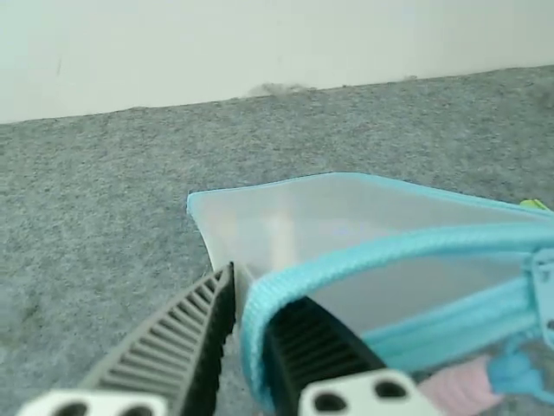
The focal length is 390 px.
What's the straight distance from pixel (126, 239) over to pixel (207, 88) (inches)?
8.6

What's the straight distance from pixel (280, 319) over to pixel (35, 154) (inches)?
14.9

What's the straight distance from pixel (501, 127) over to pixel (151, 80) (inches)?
14.2

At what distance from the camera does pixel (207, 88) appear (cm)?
44.0

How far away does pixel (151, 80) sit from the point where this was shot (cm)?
42.9

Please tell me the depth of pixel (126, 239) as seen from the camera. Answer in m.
0.293

